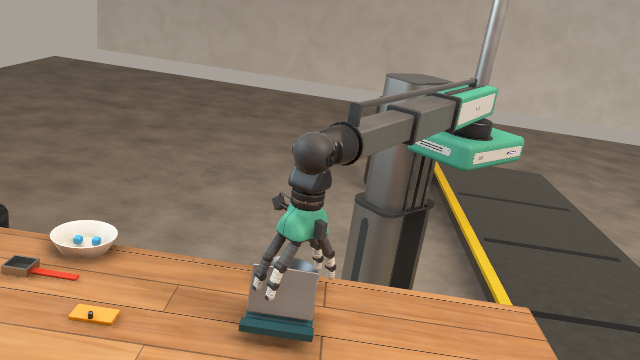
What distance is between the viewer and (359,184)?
14.508 ft

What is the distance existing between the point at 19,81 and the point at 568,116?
786.7 cm

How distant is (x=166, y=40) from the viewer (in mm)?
8709

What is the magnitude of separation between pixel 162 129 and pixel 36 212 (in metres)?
2.050

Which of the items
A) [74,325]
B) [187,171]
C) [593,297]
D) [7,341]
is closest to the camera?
[7,341]

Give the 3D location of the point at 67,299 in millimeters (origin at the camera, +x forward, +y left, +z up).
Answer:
(1114, 518, -245)

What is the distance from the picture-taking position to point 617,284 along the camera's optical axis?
2.992m

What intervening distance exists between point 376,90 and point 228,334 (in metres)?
8.002

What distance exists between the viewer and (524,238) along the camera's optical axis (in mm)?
3423

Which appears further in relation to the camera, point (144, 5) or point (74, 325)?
point (144, 5)

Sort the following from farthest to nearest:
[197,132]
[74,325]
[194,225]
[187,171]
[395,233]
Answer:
[197,132] > [187,171] > [194,225] > [395,233] > [74,325]

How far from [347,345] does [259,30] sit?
8.021 metres

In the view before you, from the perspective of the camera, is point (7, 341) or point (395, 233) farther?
point (395, 233)

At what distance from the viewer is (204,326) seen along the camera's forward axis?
3.594ft

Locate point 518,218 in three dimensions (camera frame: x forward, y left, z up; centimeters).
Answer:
(374.9, -137.1, -26.6)

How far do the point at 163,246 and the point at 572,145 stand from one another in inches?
232.22

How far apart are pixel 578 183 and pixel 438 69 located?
12.381ft

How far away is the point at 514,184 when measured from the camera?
449.8cm

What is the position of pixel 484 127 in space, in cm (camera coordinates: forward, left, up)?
(170.2, -51.6, 16.5)

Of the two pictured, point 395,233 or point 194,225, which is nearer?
point 395,233

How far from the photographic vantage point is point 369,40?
8.558m

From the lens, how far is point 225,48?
342.74 inches

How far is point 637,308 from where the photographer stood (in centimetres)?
276.2
